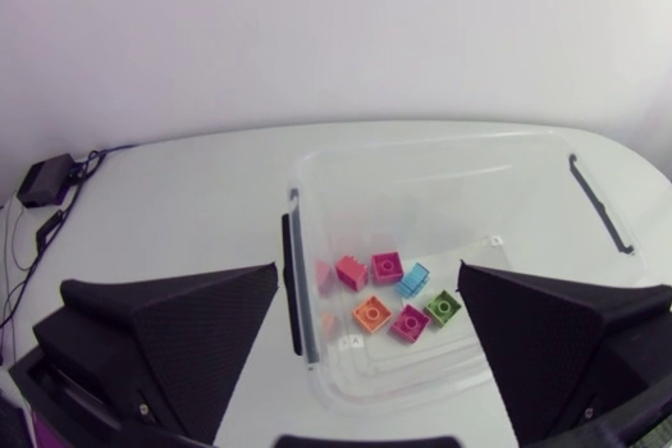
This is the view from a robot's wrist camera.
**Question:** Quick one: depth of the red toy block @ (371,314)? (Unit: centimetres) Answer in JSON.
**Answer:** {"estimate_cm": 30.2}

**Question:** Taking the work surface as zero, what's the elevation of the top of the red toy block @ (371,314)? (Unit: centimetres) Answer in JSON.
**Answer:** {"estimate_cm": 2.4}

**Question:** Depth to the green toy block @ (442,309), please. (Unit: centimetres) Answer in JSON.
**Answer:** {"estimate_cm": 30.9}

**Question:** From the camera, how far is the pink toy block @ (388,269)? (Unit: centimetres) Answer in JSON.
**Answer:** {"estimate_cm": 33.6}

